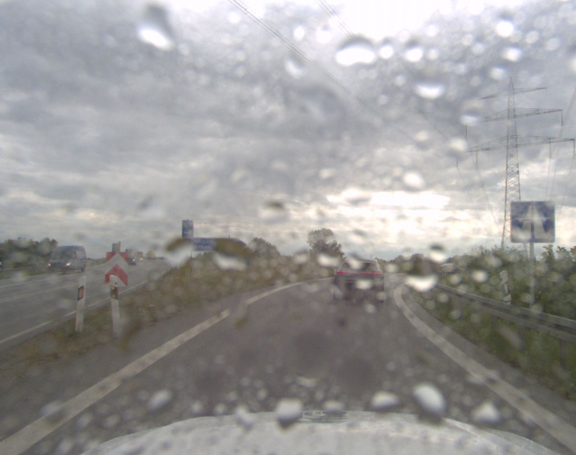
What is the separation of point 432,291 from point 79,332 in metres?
12.6

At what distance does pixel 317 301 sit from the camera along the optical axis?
44.4 ft

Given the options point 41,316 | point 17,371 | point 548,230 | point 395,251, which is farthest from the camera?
point 395,251

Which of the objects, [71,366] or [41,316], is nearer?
[71,366]

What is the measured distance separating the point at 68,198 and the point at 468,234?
839 centimetres

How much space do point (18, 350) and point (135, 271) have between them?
3149mm

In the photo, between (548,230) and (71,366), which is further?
(548,230)

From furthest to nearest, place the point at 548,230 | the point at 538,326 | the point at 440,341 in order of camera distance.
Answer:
1. the point at 548,230
2. the point at 440,341
3. the point at 538,326

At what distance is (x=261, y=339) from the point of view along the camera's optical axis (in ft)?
24.2

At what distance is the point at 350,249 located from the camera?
44.3 ft

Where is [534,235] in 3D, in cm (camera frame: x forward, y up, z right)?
(816, -17, 497)

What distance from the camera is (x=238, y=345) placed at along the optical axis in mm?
6792

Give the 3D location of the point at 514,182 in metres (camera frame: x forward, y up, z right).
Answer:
(8.53, 0.91, 4.72)

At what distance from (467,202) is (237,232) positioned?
16165mm

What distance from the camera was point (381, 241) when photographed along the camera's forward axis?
13.4 meters

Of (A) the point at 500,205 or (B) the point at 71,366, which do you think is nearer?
(B) the point at 71,366

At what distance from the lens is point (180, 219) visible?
2286 centimetres

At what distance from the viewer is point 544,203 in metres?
8.18

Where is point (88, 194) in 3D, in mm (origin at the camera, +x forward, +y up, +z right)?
(9266, 671, -4262)

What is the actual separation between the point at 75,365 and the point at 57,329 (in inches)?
119

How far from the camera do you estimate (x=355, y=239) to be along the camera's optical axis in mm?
13651

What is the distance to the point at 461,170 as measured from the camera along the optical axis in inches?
338

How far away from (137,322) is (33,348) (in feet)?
8.58
